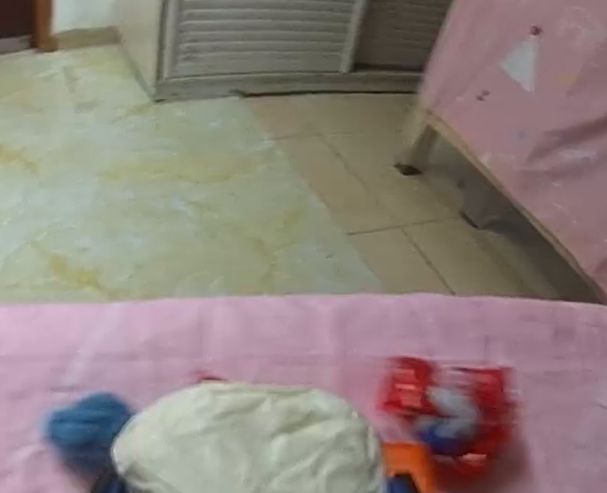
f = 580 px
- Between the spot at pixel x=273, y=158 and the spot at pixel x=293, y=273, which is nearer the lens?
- That would be the spot at pixel x=293, y=273.
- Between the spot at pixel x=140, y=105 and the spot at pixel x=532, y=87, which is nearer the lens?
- That would be the spot at pixel x=532, y=87.
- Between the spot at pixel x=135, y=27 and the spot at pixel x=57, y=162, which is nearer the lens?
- That would be the spot at pixel x=57, y=162.
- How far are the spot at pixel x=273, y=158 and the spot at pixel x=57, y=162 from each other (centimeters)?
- Approximately 66 cm.
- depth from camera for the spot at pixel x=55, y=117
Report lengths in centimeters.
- 178 cm from the camera.
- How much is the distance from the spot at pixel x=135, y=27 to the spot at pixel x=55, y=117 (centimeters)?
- About 49 cm.
